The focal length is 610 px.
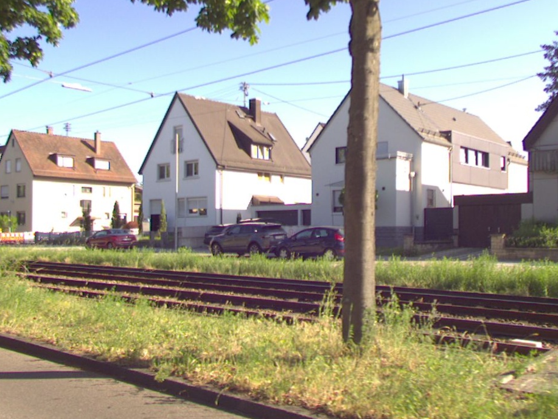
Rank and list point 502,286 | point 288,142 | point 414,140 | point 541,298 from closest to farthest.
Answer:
point 541,298, point 502,286, point 414,140, point 288,142

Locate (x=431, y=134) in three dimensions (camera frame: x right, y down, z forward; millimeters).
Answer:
(9020, -4264, 35679)

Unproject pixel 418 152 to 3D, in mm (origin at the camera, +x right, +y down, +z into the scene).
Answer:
(7739, -3074, 33567)

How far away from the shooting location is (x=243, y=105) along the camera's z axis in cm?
5267

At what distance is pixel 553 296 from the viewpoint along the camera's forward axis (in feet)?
40.1

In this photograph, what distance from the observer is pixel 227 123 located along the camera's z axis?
164ft

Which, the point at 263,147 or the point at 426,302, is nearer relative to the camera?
the point at 426,302

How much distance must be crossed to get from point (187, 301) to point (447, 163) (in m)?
25.9

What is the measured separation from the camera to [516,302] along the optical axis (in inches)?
479

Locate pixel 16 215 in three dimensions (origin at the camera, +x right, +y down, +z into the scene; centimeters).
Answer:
(-2821, 62, 6574)

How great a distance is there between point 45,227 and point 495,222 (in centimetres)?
4954

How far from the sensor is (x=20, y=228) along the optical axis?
65.0 meters

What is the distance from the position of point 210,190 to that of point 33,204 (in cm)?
2767

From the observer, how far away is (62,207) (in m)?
65.9

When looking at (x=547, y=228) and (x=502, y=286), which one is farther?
(x=547, y=228)

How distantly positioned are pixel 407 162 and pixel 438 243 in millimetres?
6022

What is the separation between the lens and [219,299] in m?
14.0

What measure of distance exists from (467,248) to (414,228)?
12.2 ft

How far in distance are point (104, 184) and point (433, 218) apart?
45.9 m

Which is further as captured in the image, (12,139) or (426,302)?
(12,139)

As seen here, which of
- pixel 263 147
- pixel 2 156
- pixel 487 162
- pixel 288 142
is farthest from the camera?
pixel 2 156

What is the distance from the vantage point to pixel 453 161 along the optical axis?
35.9m

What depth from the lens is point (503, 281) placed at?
1345 cm
